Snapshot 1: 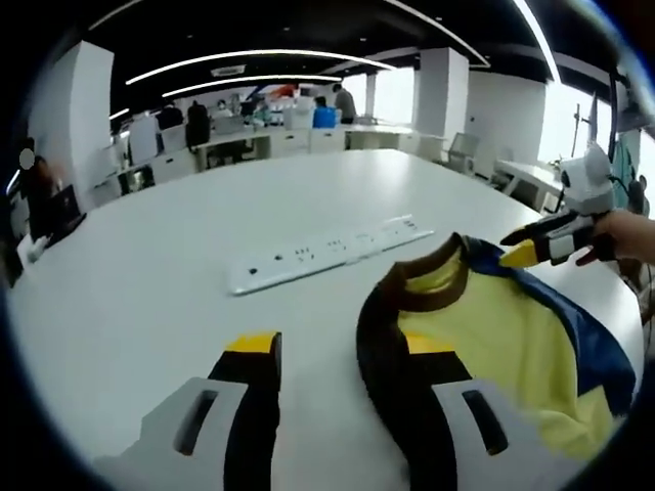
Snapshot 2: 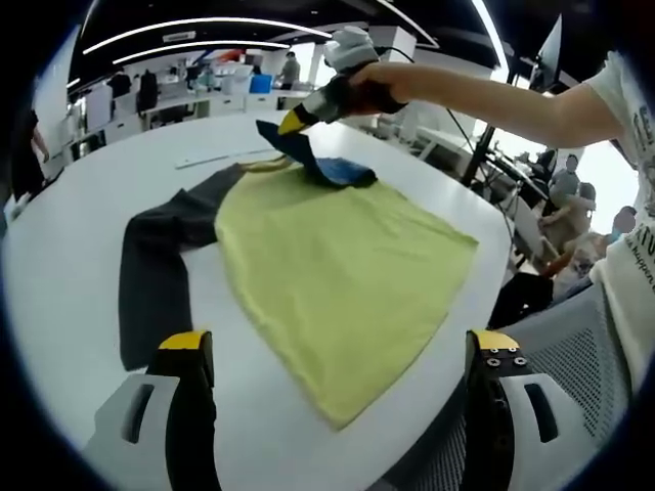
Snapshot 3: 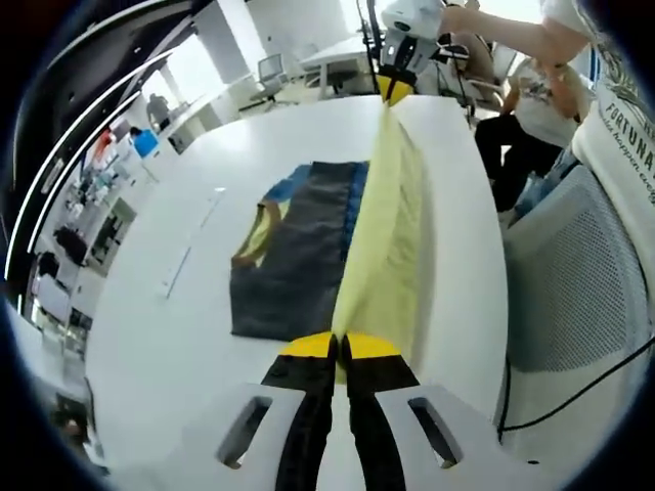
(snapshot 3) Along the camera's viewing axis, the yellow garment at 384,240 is six inches out.
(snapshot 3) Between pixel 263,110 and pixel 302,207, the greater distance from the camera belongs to pixel 263,110.
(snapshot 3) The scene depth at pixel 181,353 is ten inches.
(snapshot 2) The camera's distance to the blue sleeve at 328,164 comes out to nineteen inches.
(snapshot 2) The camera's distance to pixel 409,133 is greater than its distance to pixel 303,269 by one hundred three inches.
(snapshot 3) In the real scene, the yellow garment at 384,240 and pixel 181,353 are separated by fifteen inches, point to point.
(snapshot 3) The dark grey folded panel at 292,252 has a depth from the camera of thirteen inches.
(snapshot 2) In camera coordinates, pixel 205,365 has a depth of three inches.
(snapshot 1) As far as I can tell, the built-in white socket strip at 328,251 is ten inches from the camera.
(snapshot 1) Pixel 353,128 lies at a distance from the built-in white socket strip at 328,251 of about one hundred two inches.
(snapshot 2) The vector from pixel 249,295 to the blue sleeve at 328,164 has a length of fourteen inches.
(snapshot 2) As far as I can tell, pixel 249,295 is eight inches from the camera.
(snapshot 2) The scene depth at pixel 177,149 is seventeen inches.
